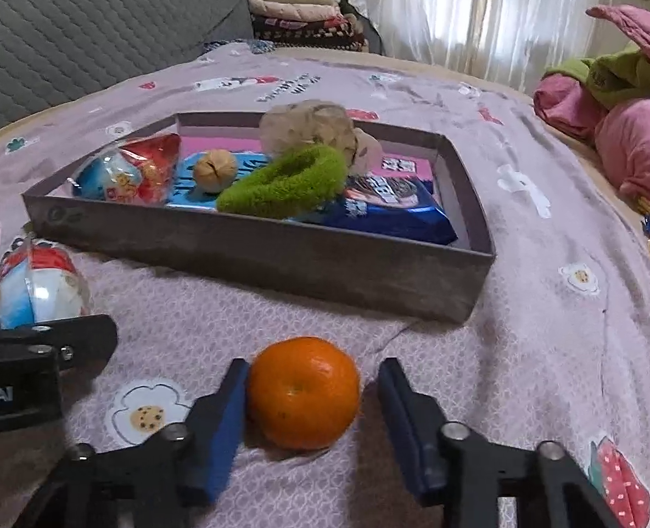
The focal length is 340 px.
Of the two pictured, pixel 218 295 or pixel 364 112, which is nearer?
pixel 218 295

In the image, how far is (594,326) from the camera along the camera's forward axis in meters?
0.155

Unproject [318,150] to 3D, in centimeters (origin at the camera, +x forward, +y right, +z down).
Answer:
(19.0, -0.4, -6.7)

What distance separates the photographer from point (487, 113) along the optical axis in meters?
0.554

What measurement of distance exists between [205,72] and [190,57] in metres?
0.628

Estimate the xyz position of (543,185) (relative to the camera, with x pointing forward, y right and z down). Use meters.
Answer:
(0.320, 0.250, -0.092)

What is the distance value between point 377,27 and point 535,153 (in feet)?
7.900

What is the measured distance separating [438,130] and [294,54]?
103.9cm

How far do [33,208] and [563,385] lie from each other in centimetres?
32.8

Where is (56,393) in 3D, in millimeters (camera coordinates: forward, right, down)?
(62, -70, 33)

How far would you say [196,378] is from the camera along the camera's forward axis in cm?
12.1

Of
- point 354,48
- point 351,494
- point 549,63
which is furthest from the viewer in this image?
point 549,63

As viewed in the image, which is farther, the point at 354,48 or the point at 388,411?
the point at 354,48

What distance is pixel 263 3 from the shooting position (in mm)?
1467

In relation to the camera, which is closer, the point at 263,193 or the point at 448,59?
the point at 263,193

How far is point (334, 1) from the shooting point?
4.986 feet

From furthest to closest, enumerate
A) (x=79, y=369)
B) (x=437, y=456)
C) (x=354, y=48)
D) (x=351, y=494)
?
1. (x=354, y=48)
2. (x=79, y=369)
3. (x=351, y=494)
4. (x=437, y=456)

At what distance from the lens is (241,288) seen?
157mm

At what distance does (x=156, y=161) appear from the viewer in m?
0.182

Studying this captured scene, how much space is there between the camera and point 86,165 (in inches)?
6.38

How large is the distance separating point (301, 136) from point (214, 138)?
175 millimetres

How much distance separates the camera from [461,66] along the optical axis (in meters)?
2.226

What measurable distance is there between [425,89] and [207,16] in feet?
3.699
